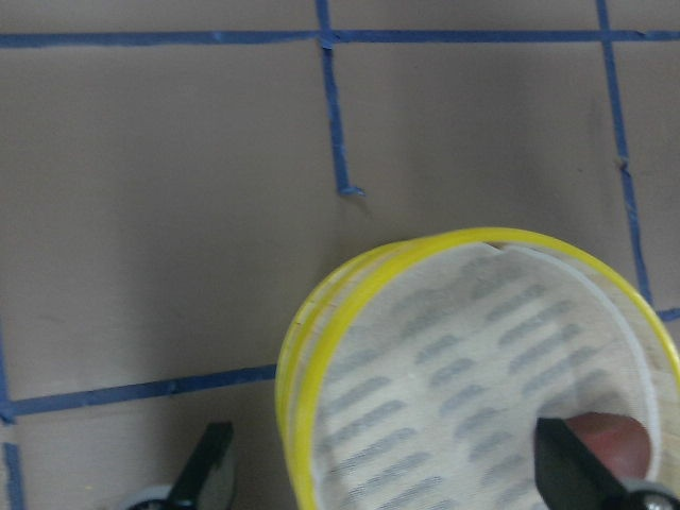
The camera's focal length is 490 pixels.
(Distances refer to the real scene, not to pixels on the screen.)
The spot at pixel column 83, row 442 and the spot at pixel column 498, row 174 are 35 cm apart.
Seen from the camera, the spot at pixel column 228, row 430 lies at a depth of 14 cm.
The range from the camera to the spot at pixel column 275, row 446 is 35 cm.
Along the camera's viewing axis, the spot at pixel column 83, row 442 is 32 cm out.
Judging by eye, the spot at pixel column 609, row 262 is 40 cm from the camera.
